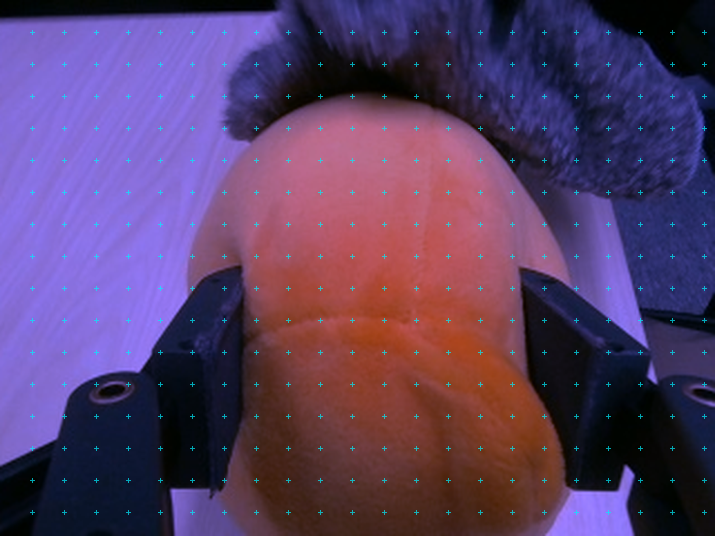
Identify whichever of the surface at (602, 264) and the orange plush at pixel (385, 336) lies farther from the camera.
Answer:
the surface at (602, 264)
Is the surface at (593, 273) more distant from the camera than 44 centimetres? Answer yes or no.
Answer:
no
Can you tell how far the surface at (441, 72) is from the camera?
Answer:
roughly 12.7 centimetres
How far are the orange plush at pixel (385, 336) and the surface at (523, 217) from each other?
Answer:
roughly 5.3 centimetres
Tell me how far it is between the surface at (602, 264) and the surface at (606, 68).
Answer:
roughly 10.7 centimetres
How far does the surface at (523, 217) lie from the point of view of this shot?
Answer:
roughly 11.2 centimetres
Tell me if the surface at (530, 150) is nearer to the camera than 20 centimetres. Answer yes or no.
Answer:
yes
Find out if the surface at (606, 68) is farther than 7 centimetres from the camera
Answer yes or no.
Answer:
yes
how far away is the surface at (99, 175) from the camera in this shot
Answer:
roughly 28.9 centimetres
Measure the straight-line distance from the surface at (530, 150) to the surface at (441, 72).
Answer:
roughly 4.2 centimetres
